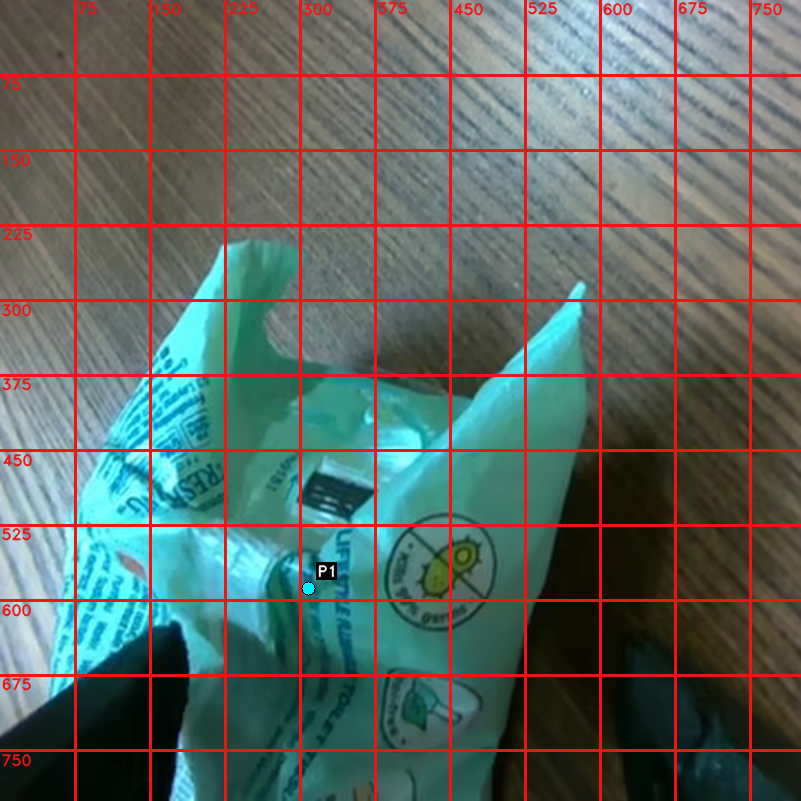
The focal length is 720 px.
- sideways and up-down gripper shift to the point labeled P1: 0.9 cm left, 2.1 cm up.
